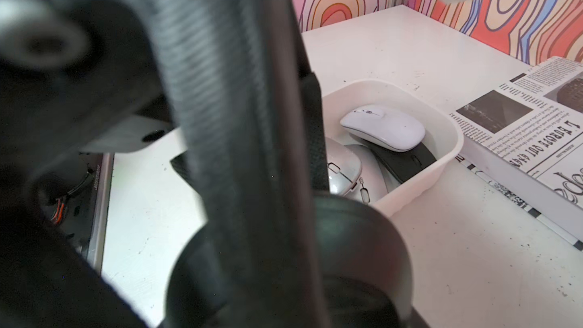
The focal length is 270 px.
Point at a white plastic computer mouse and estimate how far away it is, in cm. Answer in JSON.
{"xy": [381, 124], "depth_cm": 34.7}
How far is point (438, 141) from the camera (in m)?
0.326
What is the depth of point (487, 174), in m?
0.329
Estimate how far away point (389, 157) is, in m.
0.335
